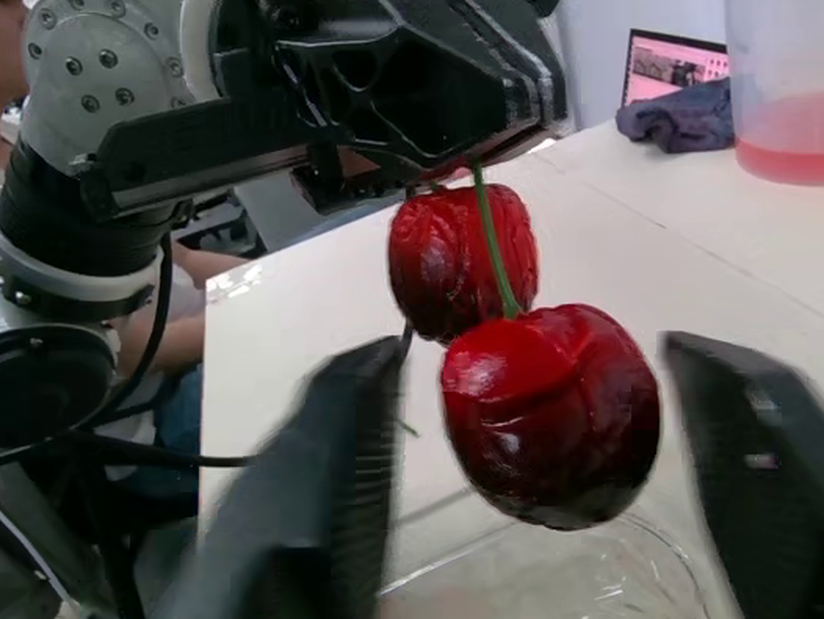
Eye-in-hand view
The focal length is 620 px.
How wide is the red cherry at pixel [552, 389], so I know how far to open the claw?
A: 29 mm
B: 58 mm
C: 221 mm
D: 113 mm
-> A
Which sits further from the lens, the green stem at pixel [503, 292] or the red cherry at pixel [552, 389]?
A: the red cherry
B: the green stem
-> B
